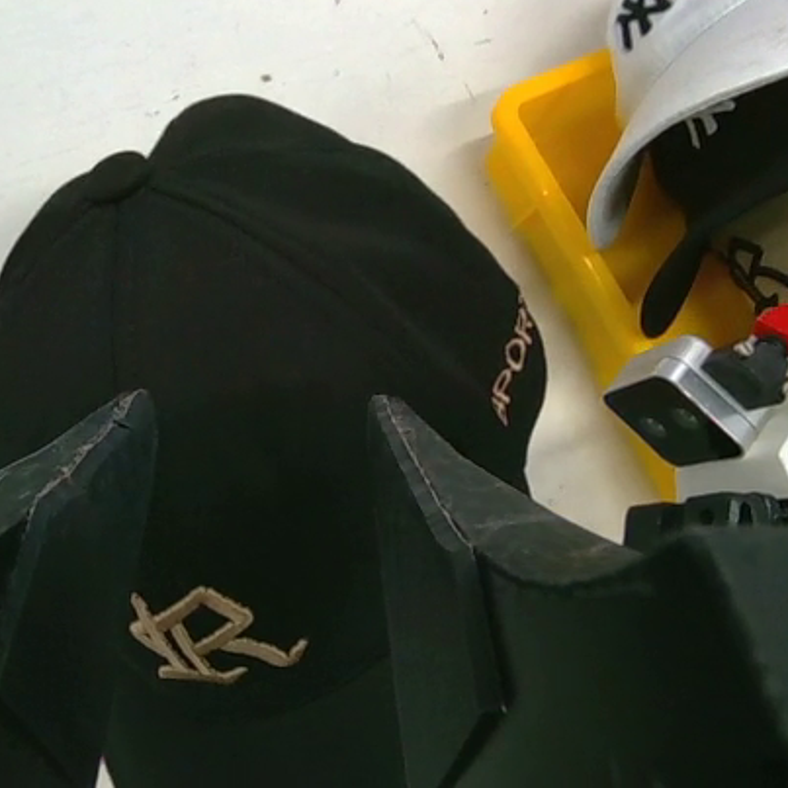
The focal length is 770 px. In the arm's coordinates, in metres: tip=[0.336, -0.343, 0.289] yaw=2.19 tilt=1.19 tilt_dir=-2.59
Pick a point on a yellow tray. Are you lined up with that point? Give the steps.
Yellow tray: pixel (546, 173)
Spot straight below the gripper: (195, 505)
Offset right in the picture ≈ 0.175 m
Offset up in the picture ≈ 0.168 m
Picture right, in the arm's axes = (cos(yaw), sin(yaw)) = (cos(2.19), sin(2.19)) = (-0.580, 0.814)
Picture up, in the arm's axes = (-sin(yaw), cos(yaw)) = (-0.814, -0.580)
Move = offset right × picture right + offset up × picture up = 0.175 × (-0.580, 0.814) + 0.168 × (-0.814, -0.580) = (-0.238, 0.045) m
New position = tip + move = (0.336, -0.343) + (-0.238, 0.045) = (0.098, -0.298) m
Distance to move = √((-0.238)² + 0.045²) = 0.242 m
Lined up (within 0.02 m)? 0.242 ≥ 0.02, so no
